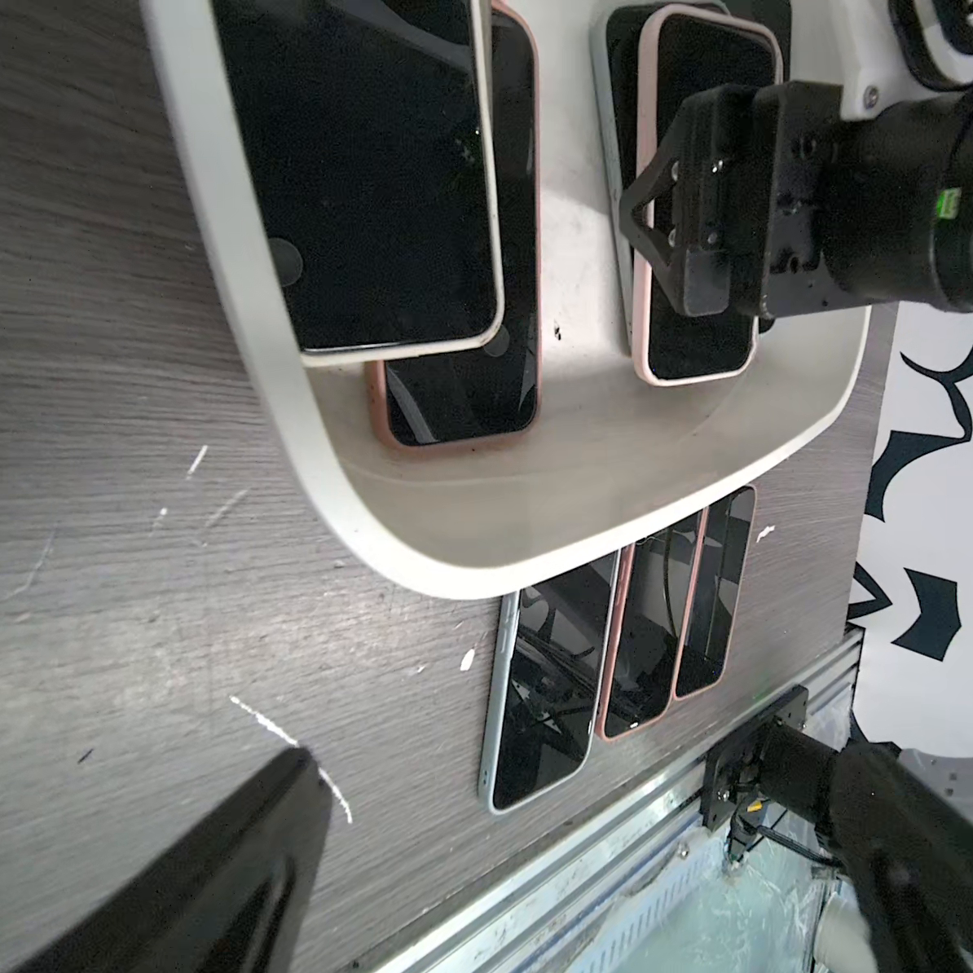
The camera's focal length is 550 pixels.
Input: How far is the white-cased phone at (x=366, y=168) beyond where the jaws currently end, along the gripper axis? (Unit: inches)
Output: The white-cased phone at (x=366, y=168) is 4.2 inches ahead.
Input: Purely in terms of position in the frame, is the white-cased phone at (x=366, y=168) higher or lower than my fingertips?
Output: In the frame, the white-cased phone at (x=366, y=168) appears higher than the fingertips.
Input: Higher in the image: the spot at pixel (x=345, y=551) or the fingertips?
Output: The spot at pixel (x=345, y=551) is higher in the image.
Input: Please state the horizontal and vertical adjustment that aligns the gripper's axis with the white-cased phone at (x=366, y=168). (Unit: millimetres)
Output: The gripper should go 56 millimetres left and 90 millimetres up.
